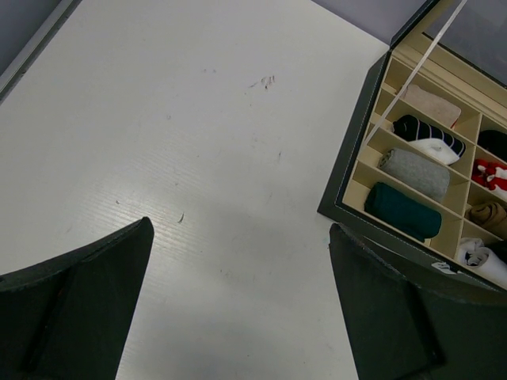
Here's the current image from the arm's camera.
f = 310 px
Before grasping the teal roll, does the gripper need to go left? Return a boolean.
false
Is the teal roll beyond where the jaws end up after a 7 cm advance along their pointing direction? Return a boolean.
true
